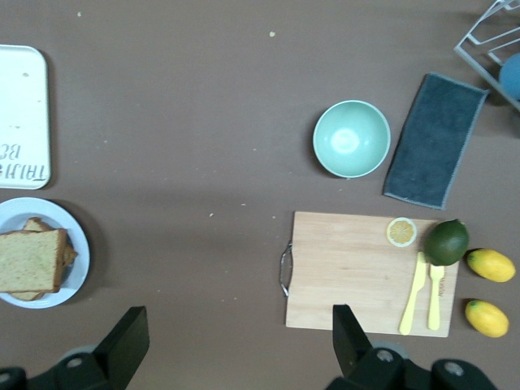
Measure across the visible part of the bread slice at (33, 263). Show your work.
True size ≈ 10.6 cm
Edges: (33, 231), (33, 291)
Size in pixels = 291 - 231 = 60 px
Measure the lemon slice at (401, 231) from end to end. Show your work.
True size ≈ 5.8 cm
Edges: (401, 217), (401, 246)
Size in pixels = 246 - 217 = 29 px
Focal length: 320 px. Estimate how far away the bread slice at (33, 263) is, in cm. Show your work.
Depth = focal length · true size / size in pixels = 320 · 10.6 / 60 = 56.5 cm
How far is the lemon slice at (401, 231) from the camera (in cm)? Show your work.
Depth = focal length · true size / size in pixels = 320 · 5.8 / 29 = 64.0 cm
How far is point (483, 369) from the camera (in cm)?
64.8
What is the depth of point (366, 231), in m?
0.606
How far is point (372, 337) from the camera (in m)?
0.635
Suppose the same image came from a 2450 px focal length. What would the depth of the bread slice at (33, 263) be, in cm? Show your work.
Depth = focal length · true size / size in pixels = 2450 · 10.6 / 60 = 432.8 cm
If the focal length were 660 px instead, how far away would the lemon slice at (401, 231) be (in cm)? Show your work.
Depth = focal length · true size / size in pixels = 660 · 5.8 / 29 = 132.0 cm
